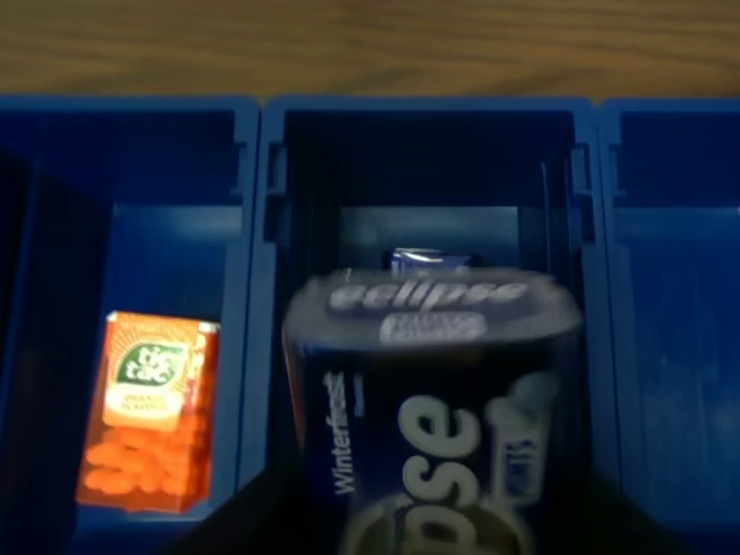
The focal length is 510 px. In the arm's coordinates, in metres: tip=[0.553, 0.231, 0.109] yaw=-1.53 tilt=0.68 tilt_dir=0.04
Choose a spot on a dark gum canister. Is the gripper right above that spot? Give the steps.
Dark gum canister: at (432, 403)
Going straight down, the gripper lands at: (437, 437)
Error right in the picture ~ -0.002 m
Error up in the picture ~ 0.008 m
Picture right, in the arm's axes = (cos(yaw), sin(yaw)) = (cos(-1.53), sin(-1.53)) = (0.041, -0.999)
Picture up, in the arm's axes = (-sin(yaw), cos(yaw)) = (0.999, 0.041)
Move = error right * picture right + error up * picture up = -0.002 * (0.041, -0.999) + 0.008 * (0.999, 0.041) = (0.008, 0.002) m
Goal = tip + move = (0.553, 0.231) + (0.008, 0.002) = (0.561, 0.233) m
Length of the move = sqrt(0.008**2 + 0.002**2) = 0.008 m
Lined up (within 0.02 m)? 0.008 < 0.02, so yes
